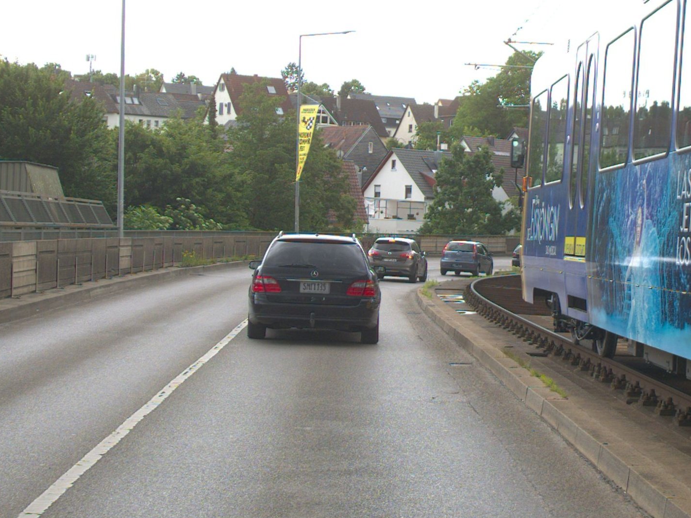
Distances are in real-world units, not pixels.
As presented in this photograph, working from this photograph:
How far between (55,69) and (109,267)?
146 ft

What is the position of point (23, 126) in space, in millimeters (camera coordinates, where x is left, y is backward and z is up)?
(13934, -72114, 5683)

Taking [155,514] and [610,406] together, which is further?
[610,406]

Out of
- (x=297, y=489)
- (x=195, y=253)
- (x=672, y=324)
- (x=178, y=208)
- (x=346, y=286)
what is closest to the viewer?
(x=297, y=489)

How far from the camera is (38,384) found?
51.7 ft

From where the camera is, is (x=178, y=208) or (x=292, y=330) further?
(x=178, y=208)

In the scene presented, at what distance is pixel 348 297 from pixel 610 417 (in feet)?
29.4

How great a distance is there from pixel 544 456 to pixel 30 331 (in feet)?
41.0

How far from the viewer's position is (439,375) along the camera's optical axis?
18.2m

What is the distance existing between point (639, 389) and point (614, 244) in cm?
184

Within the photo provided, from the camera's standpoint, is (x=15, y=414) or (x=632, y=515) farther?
(x=15, y=414)

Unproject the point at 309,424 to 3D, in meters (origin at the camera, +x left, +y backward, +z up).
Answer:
(0.28, -13.13, -1.29)

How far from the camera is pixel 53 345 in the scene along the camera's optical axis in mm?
20201

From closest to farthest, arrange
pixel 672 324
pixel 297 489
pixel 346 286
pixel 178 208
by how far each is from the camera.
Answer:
pixel 297 489 → pixel 672 324 → pixel 346 286 → pixel 178 208

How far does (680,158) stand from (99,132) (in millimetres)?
62794

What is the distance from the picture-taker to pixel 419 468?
35.2 feet

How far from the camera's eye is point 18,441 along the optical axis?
11674mm

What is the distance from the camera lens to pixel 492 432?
505 inches

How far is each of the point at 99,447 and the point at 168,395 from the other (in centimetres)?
358

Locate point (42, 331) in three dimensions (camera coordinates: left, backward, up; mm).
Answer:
(4143, -22829, -988)

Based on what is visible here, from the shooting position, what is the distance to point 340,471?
10.6 m

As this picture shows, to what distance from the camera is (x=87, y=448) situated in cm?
1126

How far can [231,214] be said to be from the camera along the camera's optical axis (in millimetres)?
78362
